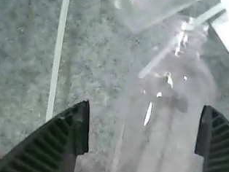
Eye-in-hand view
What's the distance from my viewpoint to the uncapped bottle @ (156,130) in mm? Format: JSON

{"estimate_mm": 183}

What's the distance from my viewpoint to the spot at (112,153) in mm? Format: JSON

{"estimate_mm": 189}

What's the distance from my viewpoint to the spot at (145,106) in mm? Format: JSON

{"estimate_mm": 179}

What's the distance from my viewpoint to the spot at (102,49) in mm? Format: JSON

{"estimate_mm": 170}

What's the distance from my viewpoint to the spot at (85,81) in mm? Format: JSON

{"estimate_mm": 176}

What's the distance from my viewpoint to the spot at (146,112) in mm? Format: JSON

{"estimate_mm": 180}

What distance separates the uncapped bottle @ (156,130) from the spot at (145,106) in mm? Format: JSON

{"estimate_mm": 15}

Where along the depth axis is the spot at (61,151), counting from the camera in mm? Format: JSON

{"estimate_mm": 107}

